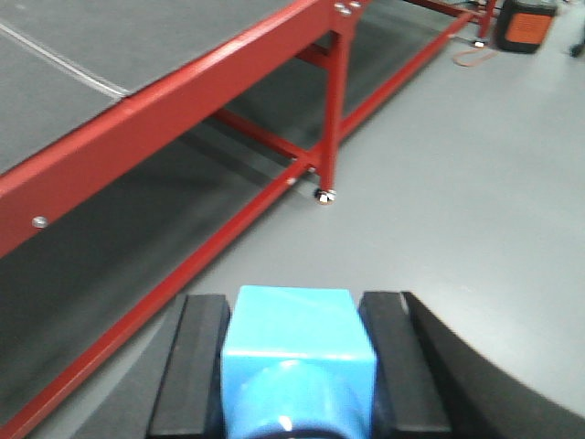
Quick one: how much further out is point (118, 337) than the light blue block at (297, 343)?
1.07 m
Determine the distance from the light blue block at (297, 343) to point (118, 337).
1.20 m
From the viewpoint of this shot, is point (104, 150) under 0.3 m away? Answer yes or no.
No
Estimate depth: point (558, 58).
2.23 m
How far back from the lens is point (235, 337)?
0.10 m
